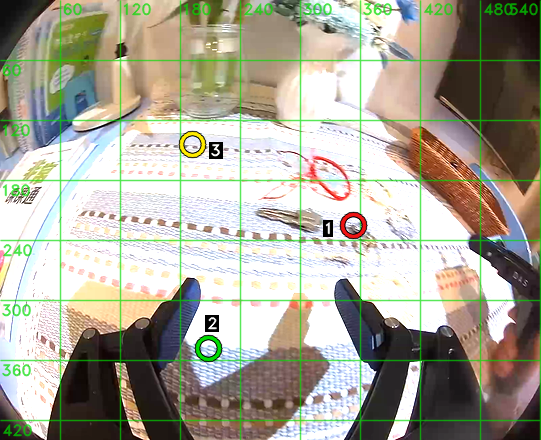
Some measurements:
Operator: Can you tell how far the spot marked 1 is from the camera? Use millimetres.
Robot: 196 millimeters
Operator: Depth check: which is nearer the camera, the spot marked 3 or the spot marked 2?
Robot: The spot marked 2
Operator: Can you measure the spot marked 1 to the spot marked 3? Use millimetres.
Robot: 211 millimeters
